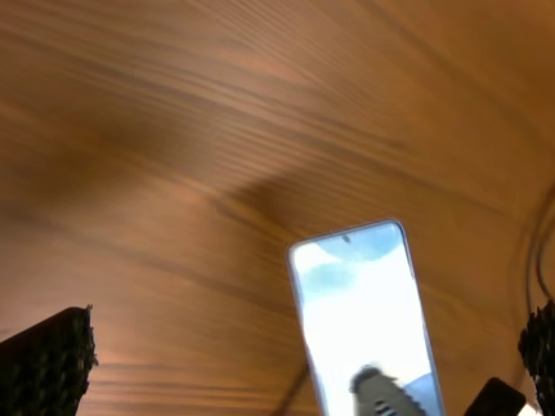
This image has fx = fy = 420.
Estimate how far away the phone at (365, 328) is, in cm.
23.8
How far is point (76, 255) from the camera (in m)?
0.314
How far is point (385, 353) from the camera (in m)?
0.232
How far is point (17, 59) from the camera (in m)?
0.268
